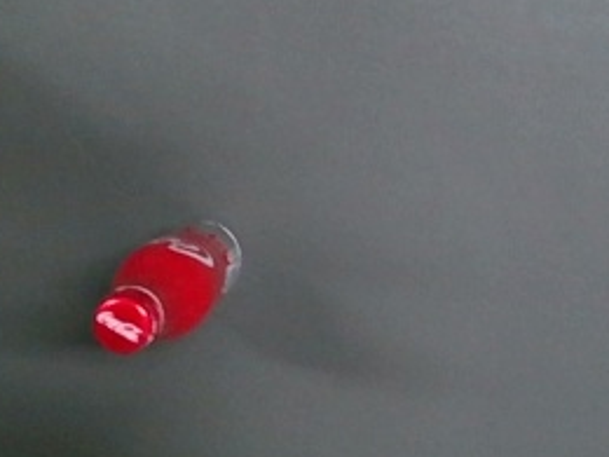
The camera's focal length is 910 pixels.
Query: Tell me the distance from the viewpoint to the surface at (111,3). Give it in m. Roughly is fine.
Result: About 0.58m
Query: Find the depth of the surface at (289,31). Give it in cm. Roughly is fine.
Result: About 58cm
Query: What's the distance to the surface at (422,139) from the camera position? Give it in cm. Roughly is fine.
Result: About 58cm
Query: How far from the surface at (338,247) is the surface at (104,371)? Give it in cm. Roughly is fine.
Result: About 18cm
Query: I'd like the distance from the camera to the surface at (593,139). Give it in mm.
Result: About 571mm
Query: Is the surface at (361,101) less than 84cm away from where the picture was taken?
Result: Yes
